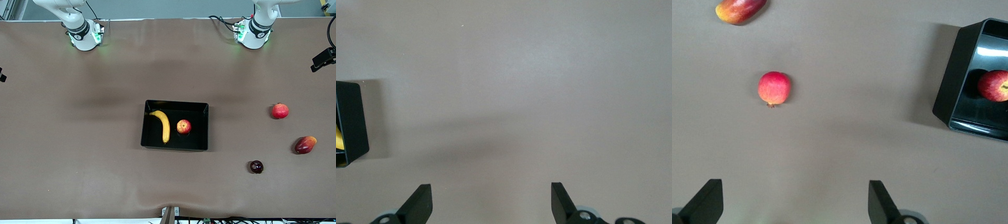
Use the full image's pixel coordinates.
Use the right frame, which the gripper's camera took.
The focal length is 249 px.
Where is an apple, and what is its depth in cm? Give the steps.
Pixel: (996, 86)
Edge pixels: (995, 70), (995, 101)
Size in the image = 101 - 70 = 31 px
Real size ≈ 7.2 cm
Depth = focal length × real size / size in the image = 249 × 7.2 / 31 = 57.8 cm
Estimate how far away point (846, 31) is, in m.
0.602
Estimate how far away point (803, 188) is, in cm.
69.4
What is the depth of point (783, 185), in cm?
69.3
